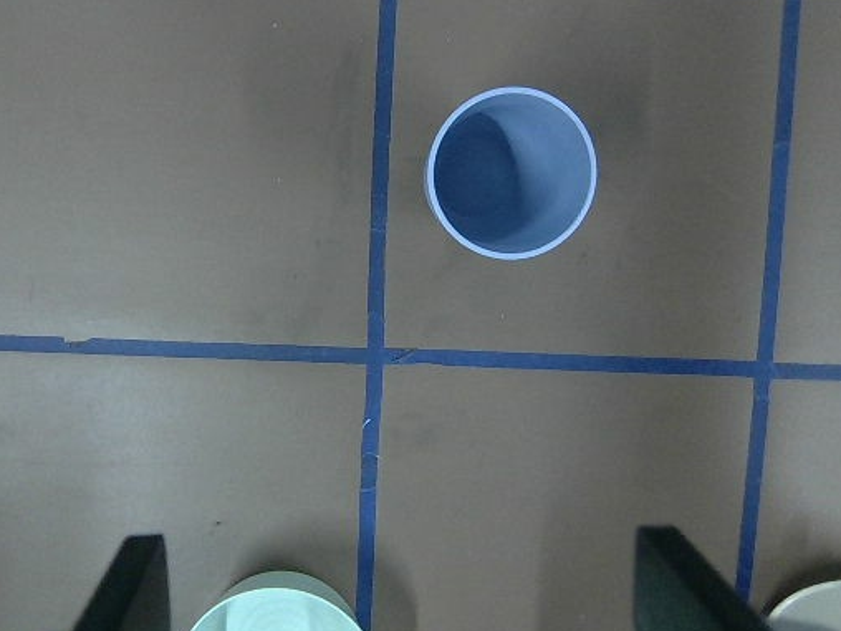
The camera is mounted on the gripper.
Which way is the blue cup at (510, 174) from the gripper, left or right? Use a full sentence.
Relative to my fingers, the blue cup at (510, 174) is on my right.
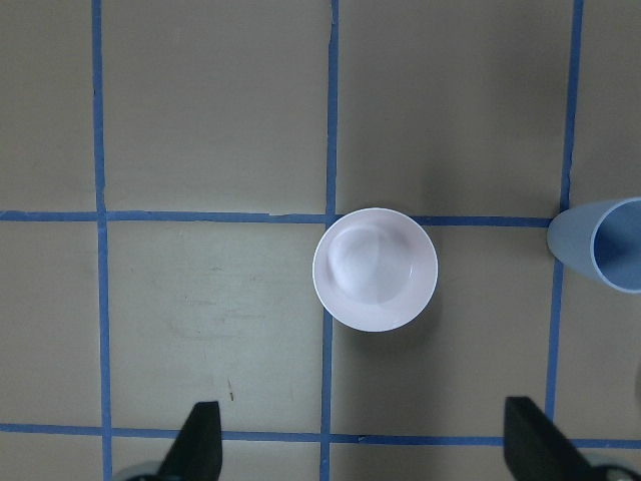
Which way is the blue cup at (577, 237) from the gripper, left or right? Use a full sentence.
Relative to my fingers, the blue cup at (577, 237) is on my right.
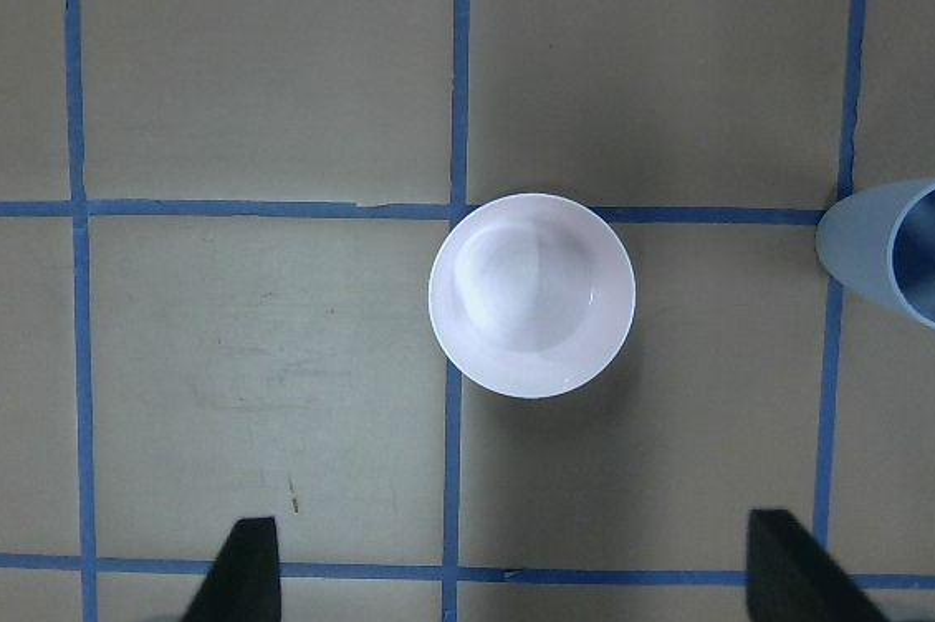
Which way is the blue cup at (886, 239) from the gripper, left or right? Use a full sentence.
Relative to my fingers, the blue cup at (886, 239) is on my right.
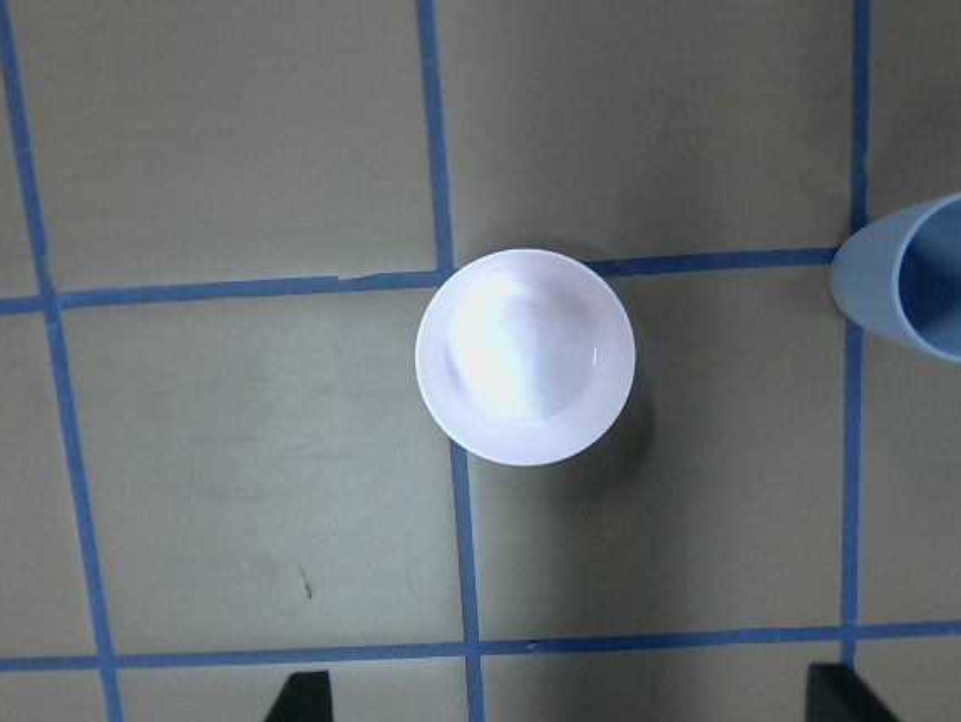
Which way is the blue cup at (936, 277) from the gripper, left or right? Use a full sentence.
Relative to my fingers, the blue cup at (936, 277) is on my right.
